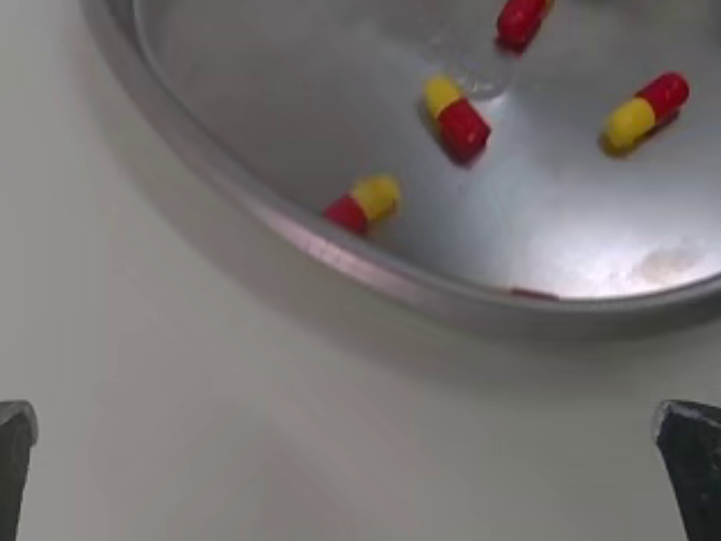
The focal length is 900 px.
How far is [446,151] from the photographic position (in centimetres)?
20.4

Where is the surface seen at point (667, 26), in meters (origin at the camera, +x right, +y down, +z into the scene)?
(0.067, -0.053, 0.206)

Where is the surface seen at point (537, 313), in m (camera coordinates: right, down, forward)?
(0.031, 0.008, 0.159)

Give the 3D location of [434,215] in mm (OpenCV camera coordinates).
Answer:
(16, -11, 196)

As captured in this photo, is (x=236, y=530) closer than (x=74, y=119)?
Yes

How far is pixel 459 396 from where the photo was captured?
0.175m

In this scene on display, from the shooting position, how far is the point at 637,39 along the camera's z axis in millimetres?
208

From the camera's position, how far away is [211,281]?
0.626ft

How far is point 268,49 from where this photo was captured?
8.64 inches

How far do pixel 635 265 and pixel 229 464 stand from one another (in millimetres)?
90

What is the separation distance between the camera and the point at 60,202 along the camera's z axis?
20.2 centimetres

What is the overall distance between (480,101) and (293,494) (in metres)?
0.099

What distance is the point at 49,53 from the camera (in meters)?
0.220

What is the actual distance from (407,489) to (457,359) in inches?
1.13

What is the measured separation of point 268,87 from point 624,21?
8.1 centimetres

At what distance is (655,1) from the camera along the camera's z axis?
20.8 centimetres

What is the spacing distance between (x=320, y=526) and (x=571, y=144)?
0.325 ft

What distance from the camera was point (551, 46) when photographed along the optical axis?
0.695ft

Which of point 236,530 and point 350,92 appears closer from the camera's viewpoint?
point 236,530
